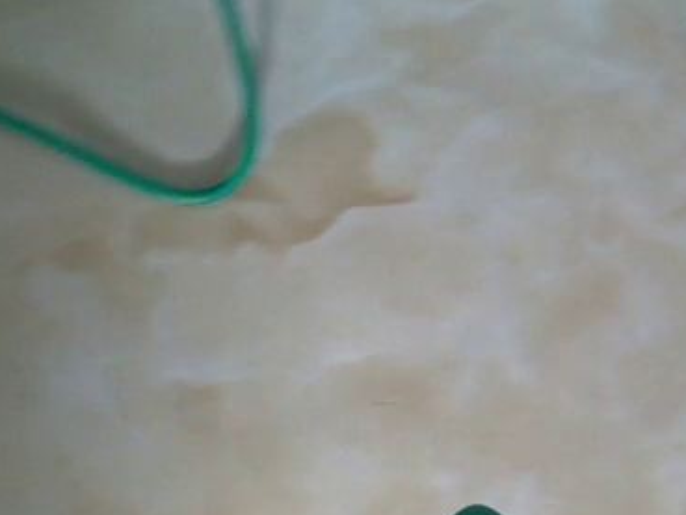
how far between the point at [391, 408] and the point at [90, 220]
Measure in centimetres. Roughly 7.6 cm in a straight line.
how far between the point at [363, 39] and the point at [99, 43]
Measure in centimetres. Roughly 5.9 cm in a straight line.
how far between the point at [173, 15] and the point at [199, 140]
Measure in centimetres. Roughly 2.8 cm in a straight line.
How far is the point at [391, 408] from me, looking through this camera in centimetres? 16.6 cm.
